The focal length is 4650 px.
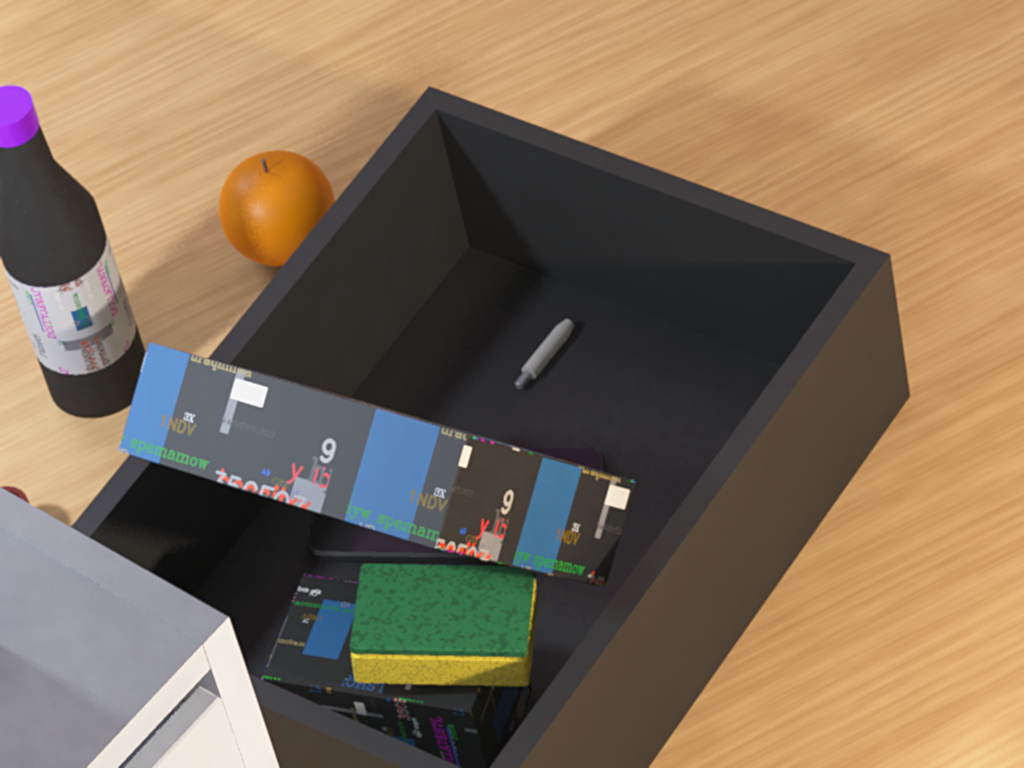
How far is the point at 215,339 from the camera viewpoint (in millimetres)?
2687

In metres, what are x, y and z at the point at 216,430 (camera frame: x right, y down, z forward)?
(-0.149, 0.023, 2.346)

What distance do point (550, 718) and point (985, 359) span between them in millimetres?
401

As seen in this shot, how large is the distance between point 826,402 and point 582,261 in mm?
219

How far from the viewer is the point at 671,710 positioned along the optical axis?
244.5 centimetres

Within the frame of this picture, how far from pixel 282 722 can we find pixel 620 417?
33.3cm

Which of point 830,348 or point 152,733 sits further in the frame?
point 830,348

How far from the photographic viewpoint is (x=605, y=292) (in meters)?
2.652

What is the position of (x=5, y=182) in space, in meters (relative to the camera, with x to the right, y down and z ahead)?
(-0.277, -0.110, 2.536)

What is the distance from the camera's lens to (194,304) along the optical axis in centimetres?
270.7

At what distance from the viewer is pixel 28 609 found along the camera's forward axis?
6.287ft

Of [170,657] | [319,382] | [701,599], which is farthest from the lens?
[319,382]

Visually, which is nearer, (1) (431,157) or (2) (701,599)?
(2) (701,599)

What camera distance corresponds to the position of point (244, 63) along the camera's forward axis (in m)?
2.828

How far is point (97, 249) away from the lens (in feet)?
8.456

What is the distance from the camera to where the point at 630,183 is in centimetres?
255.5

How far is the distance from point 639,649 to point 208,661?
52.2cm
